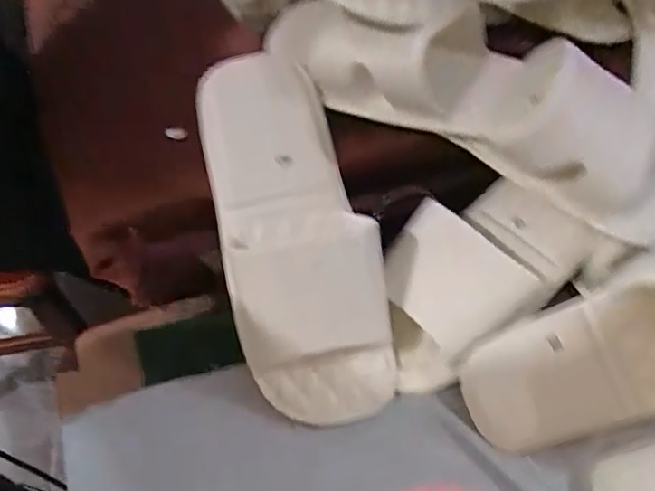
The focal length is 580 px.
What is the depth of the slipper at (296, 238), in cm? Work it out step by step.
Edge pixels: (265, 53), (331, 425)
Actual size parallel to the image plane ~ 26.4 cm
Size in the image = sqrt((331 - 265)**2 + (425 - 53)**2) = 378 px
Depth = focal length * actual size / size in the image = 580 * 26.4 / 378 = 40.5 cm
